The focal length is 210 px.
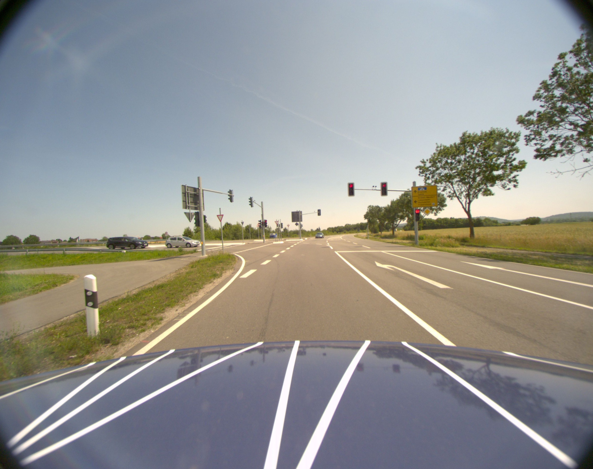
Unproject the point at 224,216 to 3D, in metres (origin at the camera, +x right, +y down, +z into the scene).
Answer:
(-5.01, -1.37, 14.23)

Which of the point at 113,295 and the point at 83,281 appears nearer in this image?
the point at 113,295

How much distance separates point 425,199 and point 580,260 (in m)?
9.98

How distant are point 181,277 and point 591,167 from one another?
24.4 m

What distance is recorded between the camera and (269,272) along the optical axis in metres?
8.81

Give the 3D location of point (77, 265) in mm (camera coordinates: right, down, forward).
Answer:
(-17103, 2200, 16165)

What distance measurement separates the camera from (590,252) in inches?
522

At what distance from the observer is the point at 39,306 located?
6.08 meters

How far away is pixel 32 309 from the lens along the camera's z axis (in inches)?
233

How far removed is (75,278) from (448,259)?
19.5 m

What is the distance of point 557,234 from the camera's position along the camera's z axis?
22707 millimetres

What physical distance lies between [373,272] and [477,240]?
2261 cm

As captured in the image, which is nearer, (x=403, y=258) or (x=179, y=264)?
(x=403, y=258)

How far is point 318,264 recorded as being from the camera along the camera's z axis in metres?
10.6

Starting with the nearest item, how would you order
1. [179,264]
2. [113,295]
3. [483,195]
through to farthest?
[113,295], [179,264], [483,195]

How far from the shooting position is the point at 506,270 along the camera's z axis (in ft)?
27.0

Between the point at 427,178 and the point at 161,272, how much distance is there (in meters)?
30.6

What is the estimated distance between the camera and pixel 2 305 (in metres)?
6.36

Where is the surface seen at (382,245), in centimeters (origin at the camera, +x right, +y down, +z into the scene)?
(895, 95, 2195)

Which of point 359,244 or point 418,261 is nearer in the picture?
point 418,261

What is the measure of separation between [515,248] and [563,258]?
6.91 meters

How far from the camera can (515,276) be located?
7.11 m

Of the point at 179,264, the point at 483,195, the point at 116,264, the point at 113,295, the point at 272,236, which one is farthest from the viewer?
the point at 272,236
